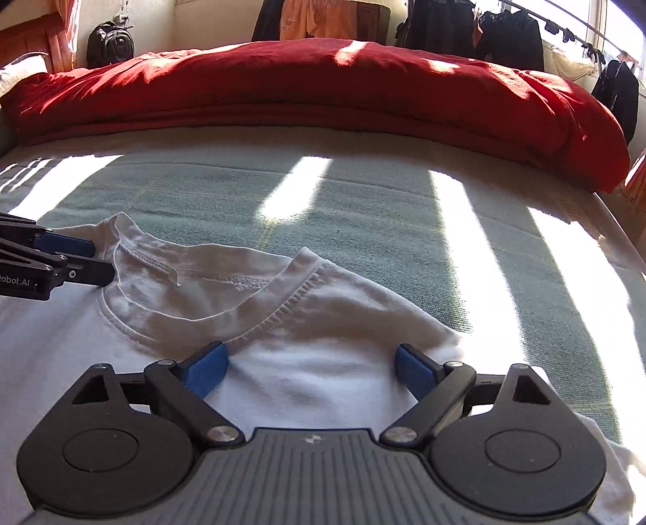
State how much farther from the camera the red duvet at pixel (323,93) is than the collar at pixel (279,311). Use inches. 9.2
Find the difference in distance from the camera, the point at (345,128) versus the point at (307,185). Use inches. 5.2
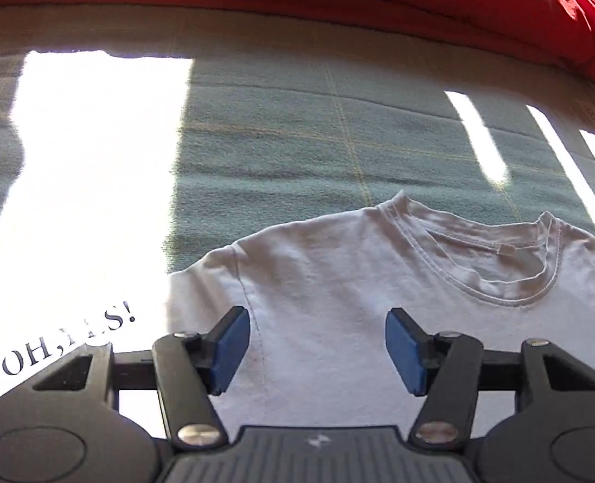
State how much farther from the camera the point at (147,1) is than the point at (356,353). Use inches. 5.6
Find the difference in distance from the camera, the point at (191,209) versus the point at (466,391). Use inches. 7.7
